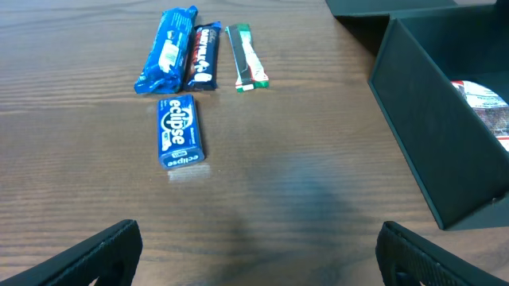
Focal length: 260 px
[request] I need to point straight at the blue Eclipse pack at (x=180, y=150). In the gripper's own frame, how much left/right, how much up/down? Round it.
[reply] 7 cm to the left; 4 cm down
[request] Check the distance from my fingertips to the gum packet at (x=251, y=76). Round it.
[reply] 24 cm
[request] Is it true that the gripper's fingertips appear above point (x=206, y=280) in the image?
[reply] yes
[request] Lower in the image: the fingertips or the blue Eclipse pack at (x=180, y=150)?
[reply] the fingertips
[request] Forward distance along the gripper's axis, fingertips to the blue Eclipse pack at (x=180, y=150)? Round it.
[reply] 14 cm
